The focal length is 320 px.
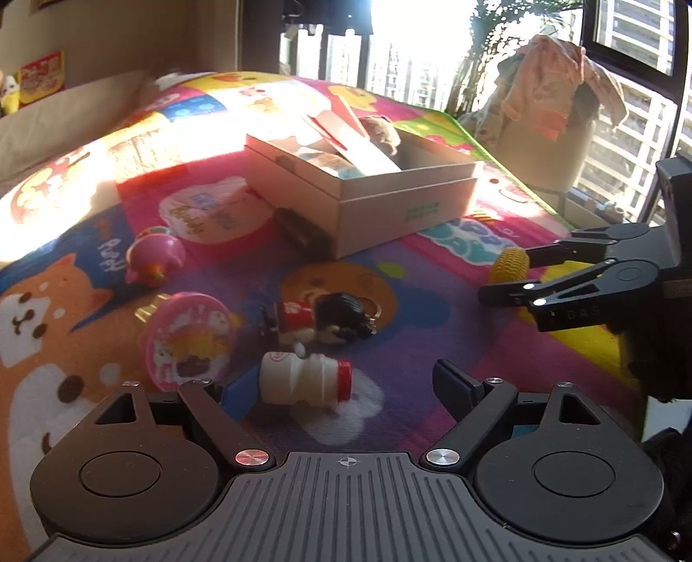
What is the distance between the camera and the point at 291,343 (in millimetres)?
174

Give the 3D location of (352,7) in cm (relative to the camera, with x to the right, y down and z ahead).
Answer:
(4.3, -180.0, 151.6)

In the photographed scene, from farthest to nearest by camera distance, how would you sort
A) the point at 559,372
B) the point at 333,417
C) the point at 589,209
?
the point at 589,209 > the point at 559,372 > the point at 333,417

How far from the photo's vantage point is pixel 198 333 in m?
0.145

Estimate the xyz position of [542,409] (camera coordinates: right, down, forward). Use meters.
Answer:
(0.059, 0.038, 0.080)

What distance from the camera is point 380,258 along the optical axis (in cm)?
27.4

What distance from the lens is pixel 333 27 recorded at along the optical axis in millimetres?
1564

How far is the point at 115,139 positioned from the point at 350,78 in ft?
10.299

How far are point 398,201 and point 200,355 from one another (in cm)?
20.0

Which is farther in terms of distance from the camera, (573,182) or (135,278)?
(573,182)

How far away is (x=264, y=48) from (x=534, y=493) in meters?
1.516

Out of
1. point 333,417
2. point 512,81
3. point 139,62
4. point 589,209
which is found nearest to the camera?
point 333,417

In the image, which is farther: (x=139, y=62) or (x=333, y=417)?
(x=139, y=62)

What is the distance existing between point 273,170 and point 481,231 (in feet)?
0.760

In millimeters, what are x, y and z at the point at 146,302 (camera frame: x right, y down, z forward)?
(-149, 13, 208)

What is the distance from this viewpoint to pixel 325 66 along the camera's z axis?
2970mm

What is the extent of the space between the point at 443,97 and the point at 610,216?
1464 millimetres

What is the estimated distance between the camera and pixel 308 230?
267 millimetres

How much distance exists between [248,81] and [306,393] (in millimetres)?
617

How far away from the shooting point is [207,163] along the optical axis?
38.1 centimetres

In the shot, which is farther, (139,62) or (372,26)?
(372,26)

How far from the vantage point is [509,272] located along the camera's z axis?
22.0 centimetres

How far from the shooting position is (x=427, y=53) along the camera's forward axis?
6.760 feet
